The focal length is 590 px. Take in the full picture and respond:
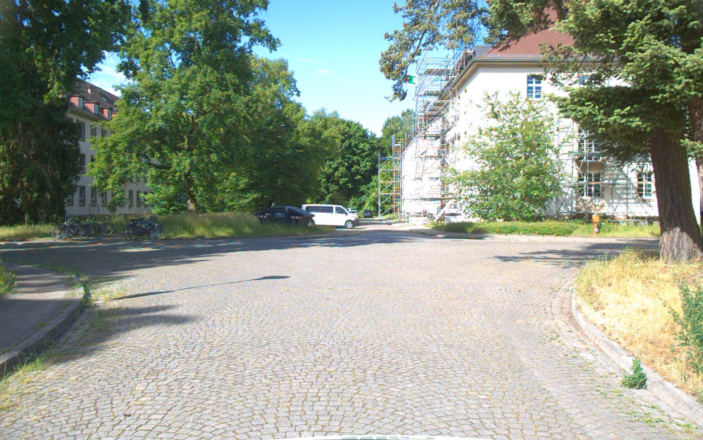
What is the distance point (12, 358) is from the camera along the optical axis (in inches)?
241

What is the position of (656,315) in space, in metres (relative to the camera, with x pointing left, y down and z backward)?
(-3.65, 1.15, -7.21)

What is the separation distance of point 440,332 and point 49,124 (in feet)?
118

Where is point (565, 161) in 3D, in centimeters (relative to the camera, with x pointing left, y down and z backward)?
(-1564, -390, -4447)

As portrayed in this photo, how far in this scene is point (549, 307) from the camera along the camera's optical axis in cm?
946

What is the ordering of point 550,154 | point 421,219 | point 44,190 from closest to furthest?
1. point 44,190
2. point 550,154
3. point 421,219

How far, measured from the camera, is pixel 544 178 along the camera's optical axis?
4454cm

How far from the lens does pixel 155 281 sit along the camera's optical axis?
12.7m

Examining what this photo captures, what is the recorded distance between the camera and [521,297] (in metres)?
10.3

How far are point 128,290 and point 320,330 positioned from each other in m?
5.61

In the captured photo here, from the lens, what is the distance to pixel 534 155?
121 ft

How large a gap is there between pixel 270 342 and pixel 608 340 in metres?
3.94

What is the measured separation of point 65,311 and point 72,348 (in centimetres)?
213

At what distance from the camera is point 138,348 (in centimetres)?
670

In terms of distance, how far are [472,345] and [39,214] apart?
36579mm

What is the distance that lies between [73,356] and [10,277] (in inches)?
281

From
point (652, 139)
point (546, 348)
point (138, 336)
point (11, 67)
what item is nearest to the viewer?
point (546, 348)

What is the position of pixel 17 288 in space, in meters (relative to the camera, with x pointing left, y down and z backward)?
(6.52, 1.32, -11.33)

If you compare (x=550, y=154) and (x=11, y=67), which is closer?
(x=11, y=67)

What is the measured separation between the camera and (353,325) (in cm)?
769

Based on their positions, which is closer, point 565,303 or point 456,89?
point 565,303

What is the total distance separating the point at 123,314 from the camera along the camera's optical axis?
9018 mm

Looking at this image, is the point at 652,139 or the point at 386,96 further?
the point at 386,96
